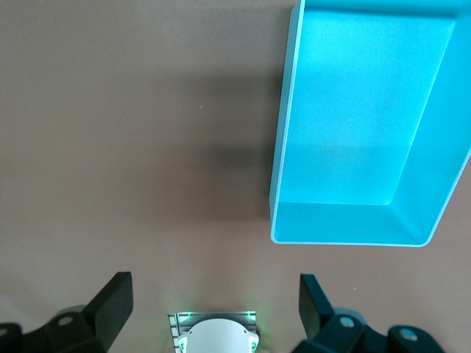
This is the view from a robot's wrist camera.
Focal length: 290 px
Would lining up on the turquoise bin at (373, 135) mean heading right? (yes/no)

yes

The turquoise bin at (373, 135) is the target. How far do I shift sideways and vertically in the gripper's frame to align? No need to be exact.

9 inches right, 4 inches up.

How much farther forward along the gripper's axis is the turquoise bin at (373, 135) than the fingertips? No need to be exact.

About 12 inches.

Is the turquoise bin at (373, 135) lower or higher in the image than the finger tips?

Higher.

